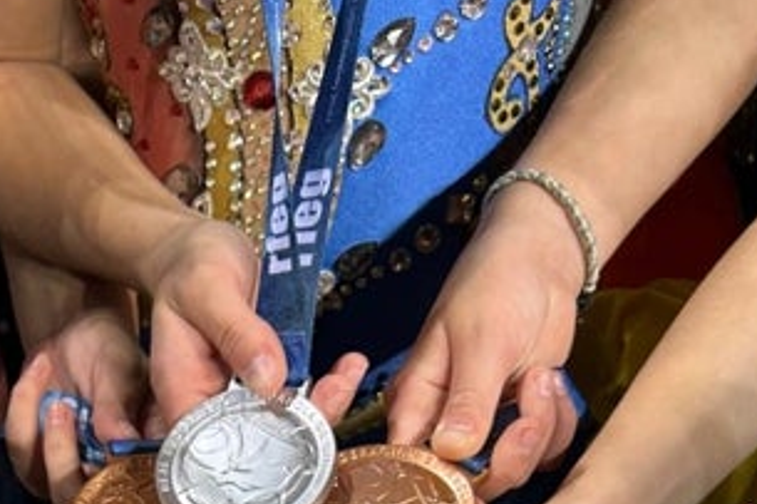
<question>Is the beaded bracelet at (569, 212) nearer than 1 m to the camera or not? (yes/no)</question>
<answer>yes</answer>
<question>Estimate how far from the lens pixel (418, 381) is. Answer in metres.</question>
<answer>Estimated at 0.841 m.</answer>
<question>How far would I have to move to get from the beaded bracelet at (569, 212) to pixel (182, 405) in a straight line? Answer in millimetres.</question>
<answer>163 mm or so.</answer>
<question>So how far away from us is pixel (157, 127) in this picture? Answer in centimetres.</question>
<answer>It's about 87.3 cm away.</answer>
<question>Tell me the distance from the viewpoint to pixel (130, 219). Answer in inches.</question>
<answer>Maybe 33.5 in.</answer>
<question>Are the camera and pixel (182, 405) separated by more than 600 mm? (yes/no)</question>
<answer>yes</answer>
